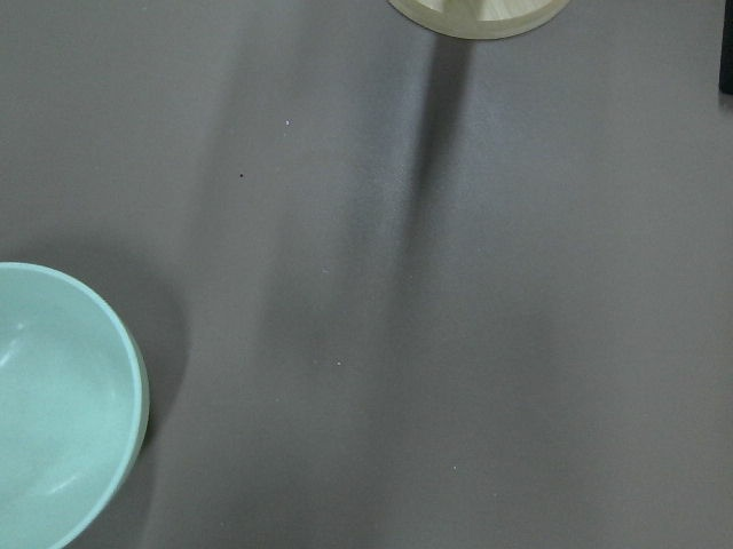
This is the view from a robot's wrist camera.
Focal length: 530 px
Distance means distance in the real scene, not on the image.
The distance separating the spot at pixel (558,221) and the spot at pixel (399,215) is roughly 3.7 inches.
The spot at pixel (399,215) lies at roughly 12.4 inches from the camera.
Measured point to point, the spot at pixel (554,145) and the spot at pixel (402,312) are 5.6 inches apart.
